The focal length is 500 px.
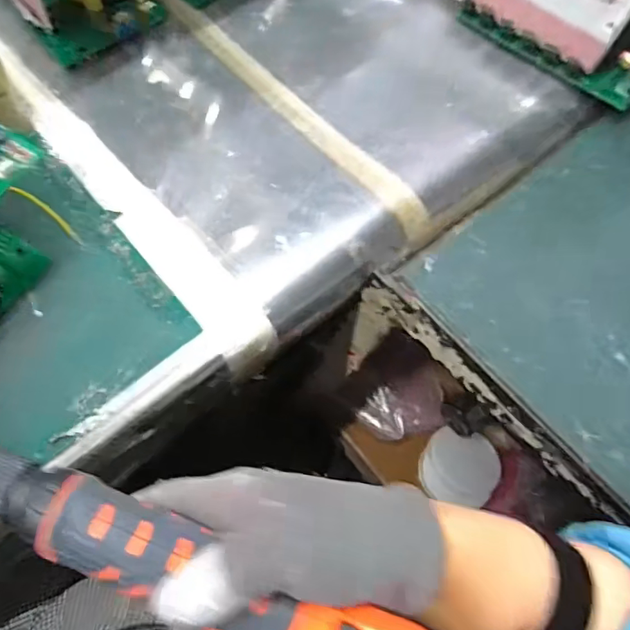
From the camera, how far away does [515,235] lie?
0.444 meters

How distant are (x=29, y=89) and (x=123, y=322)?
0.847 ft

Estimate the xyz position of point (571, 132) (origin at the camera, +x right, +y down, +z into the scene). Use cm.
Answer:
(21.7, -16.0, 49.8)

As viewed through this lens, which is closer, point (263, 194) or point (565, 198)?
point (263, 194)

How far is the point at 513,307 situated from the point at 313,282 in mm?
153

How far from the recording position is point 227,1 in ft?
1.674

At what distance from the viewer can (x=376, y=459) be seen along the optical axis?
781mm

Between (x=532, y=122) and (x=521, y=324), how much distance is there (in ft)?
0.635

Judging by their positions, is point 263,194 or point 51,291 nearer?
point 51,291

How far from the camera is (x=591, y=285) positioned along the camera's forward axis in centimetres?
43.4

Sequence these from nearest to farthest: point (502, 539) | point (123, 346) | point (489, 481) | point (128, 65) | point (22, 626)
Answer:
point (502, 539), point (123, 346), point (22, 626), point (128, 65), point (489, 481)

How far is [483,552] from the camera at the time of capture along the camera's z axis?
236mm

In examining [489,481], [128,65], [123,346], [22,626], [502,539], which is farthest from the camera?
[489,481]

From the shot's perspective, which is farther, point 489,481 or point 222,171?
point 489,481

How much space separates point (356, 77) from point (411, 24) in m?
0.087

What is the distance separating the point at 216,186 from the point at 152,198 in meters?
0.054

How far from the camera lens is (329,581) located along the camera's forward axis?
19.7cm

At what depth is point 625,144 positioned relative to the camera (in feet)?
1.655

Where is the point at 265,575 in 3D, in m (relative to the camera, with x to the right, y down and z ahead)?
(-0.021, 0.102, 0.196)

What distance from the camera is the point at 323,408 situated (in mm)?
713

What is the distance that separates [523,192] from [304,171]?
0.183 meters

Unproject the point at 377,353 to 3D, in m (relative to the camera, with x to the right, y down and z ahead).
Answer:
(0.079, 0.053, 0.728)

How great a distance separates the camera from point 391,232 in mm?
427
